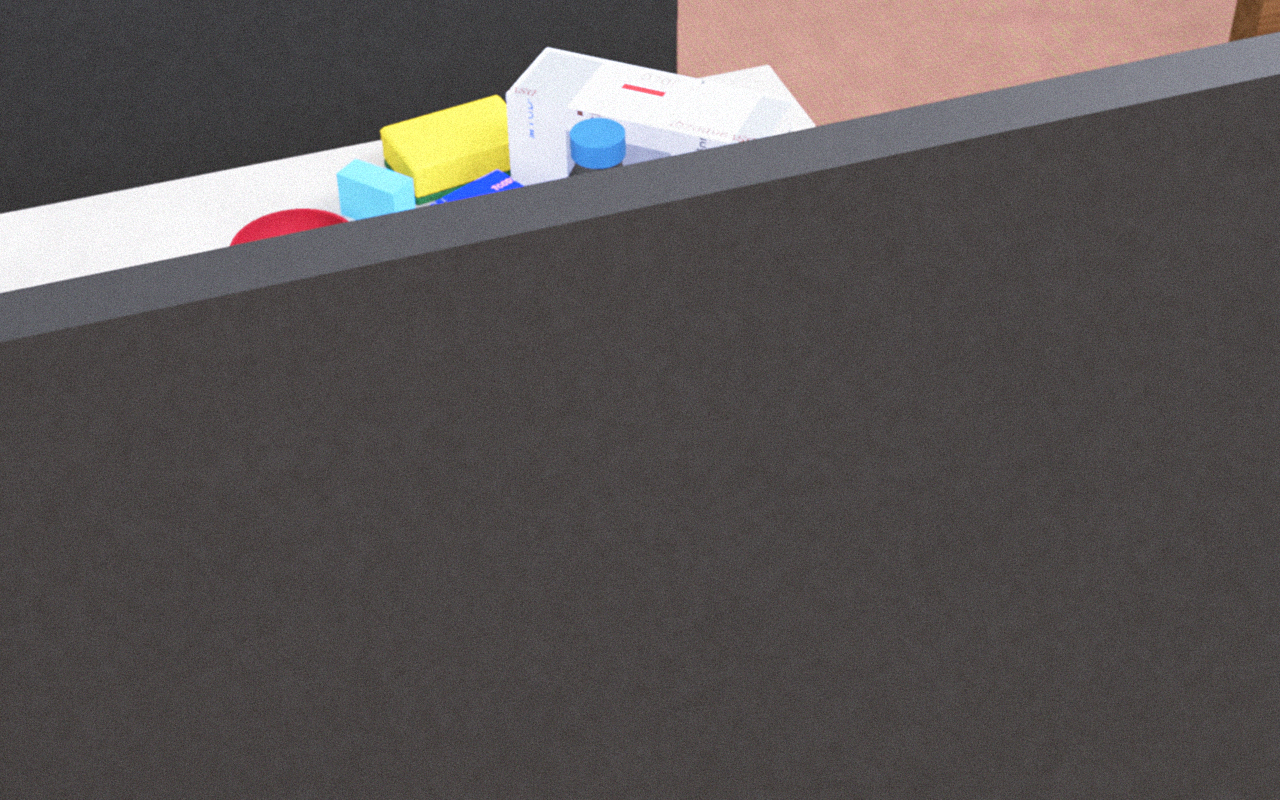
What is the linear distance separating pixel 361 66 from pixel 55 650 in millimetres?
1172

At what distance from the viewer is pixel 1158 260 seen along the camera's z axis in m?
0.592

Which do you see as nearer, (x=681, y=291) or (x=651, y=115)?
(x=681, y=291)

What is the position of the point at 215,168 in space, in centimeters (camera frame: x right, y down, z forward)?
(-35.6, -19.4, 167.2)

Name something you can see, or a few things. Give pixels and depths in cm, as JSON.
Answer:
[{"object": "block", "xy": [372, 190], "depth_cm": 133.5}]

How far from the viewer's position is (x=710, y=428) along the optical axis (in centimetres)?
57.2

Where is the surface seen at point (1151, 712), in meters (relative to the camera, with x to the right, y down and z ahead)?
(0.191, 0.116, 0.742)

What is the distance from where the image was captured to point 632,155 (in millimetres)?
1283

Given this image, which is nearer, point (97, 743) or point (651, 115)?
point (97, 743)

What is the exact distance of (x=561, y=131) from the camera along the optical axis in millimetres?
1294

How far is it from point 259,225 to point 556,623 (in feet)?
2.530

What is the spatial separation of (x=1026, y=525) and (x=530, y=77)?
0.732m

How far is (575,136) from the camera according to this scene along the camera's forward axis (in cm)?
106.3

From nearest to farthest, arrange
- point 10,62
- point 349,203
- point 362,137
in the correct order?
point 349,203, point 10,62, point 362,137

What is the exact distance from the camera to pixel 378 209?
1.343 meters

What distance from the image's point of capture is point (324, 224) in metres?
1.324

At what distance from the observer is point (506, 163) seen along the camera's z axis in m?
1.389

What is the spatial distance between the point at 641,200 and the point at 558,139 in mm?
793
